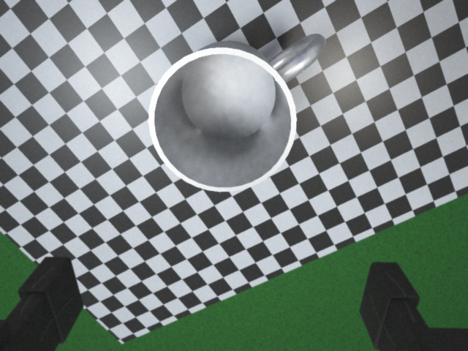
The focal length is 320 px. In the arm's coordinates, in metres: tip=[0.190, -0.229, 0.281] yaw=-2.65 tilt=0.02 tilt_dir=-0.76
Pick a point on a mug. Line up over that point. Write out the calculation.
Mug: pixel (229, 112)
Spot straight below the gripper: (233, 125)
Error right in the picture ≈ -0.004 m
Error up in the picture ≈ 0.012 m
Picture right, in the arm's axes = (cos(yaw), sin(yaw)) = (cos(-2.65), sin(-2.65)) = (-0.882, -0.472)
Picture up, in the arm's axes = (-sin(yaw), cos(yaw)) = (0.472, -0.882)
Move = error right × picture right + error up × picture up = -0.004 × (-0.882, -0.472) + 0.012 × (0.472, -0.882) = (0.009, -0.009) m
New position = tip + move = (0.190, -0.229) + (0.009, -0.009) = (0.199, -0.238) m
Length of the move = √(0.009² + (-0.009)²) = 0.013 m
Lined up to begin with (within 0.02 m)? 0.013 < 0.02, so yes
